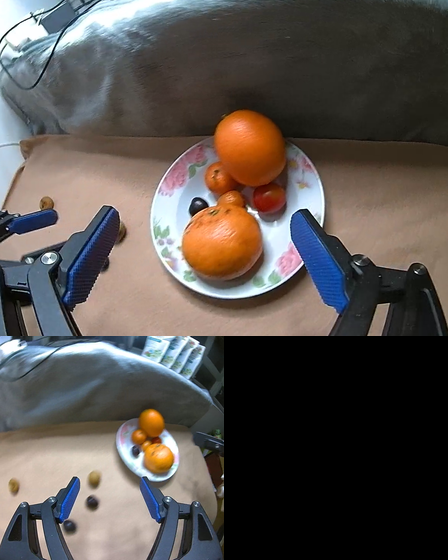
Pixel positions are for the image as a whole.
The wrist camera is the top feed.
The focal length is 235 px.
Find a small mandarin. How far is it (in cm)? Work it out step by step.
Location: (217, 177)
Endpoints: (207, 168), (228, 192)
Apparent size = √((228 − 207)² + (192 − 168)²) = 32 px
Physical size ≈ 3.4 cm
Depth = focal length × physical size / apparent size = 235 × 3.4 / 32 = 25.0 cm
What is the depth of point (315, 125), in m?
0.23
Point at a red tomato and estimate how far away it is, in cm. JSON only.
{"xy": [269, 197], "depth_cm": 21.9}
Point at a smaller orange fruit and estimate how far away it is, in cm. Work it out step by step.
Location: (232, 198)
Endpoints: (219, 196), (244, 199)
Apparent size = √((244 − 219)² + (199 − 196)²) = 25 px
Physical size ≈ 2.6 cm
Depth = focal length × physical size / apparent size = 235 × 2.6 / 25 = 24.4 cm
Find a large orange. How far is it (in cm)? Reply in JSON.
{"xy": [250, 146], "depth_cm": 20.2}
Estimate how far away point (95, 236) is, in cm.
8.4
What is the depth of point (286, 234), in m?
0.21
